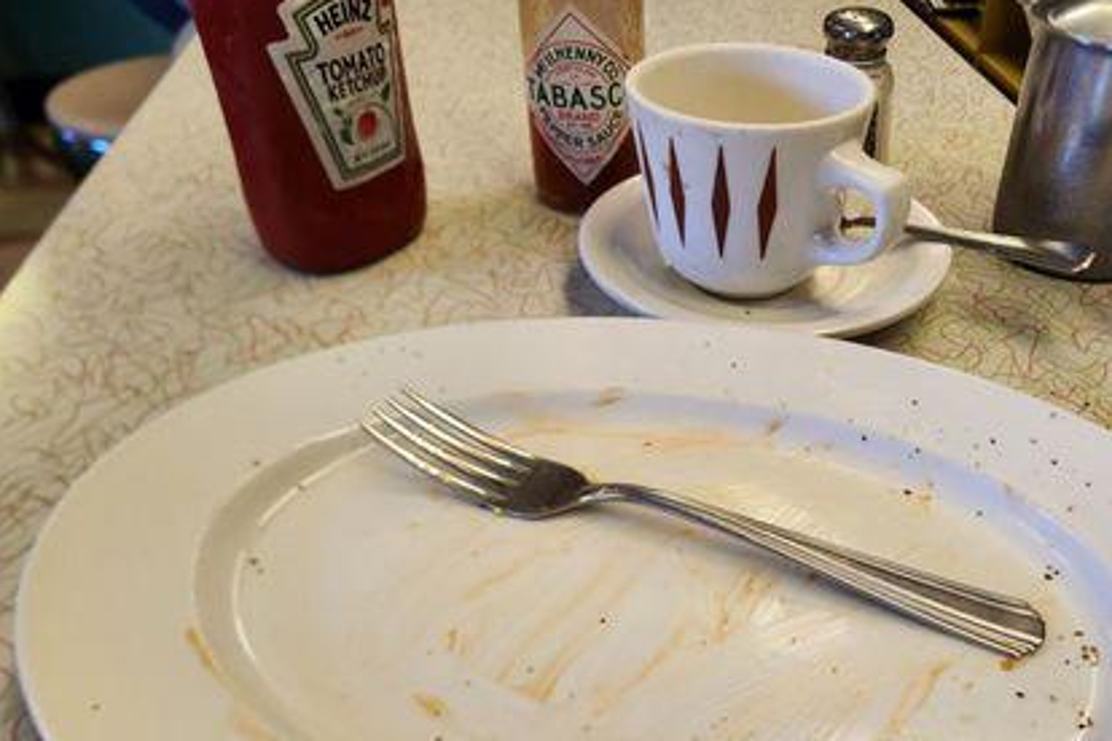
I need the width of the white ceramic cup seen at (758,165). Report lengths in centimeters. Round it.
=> 9
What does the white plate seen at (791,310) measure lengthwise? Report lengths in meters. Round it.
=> 0.13
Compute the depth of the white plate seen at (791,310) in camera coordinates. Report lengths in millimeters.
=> 517
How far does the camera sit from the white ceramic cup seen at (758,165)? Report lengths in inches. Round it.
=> 19
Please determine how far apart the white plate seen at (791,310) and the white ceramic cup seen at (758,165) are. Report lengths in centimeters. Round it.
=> 6
